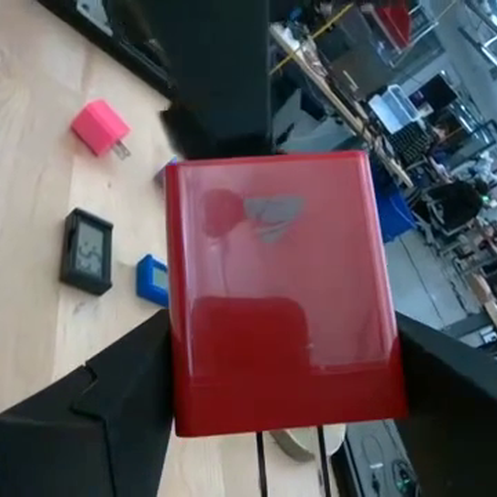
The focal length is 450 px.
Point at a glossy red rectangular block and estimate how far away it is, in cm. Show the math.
Pixel: (289, 345)
Endpoints: (269, 156), (292, 427)
Apparent span = sqrt((292 - 269)^2 + (427 - 156)^2) = 272 px
Physical span ≈ 5.4 cm
Depth = focal length * physical span / apparent span = 450 * 5.4 / 272 = 8.9 cm
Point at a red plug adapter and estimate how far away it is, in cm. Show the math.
Pixel: (101, 129)
Endpoints: (83, 109), (126, 156)
Apparent span = sqrt((126 - 83)^2 + (156 - 109)^2) = 64 px
Physical span ≈ 6.1 cm
Depth = focal length * physical span / apparent span = 450 * 6.1 / 64 = 42.9 cm
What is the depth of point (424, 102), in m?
5.075
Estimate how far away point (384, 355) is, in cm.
8.5
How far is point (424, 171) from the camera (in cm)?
558.7
